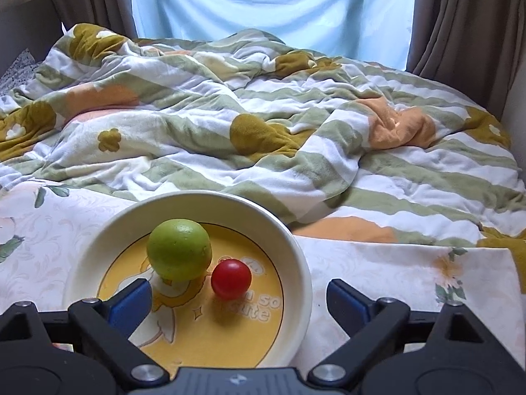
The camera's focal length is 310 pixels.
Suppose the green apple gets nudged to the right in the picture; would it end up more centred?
yes

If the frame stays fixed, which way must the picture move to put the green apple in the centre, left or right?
right

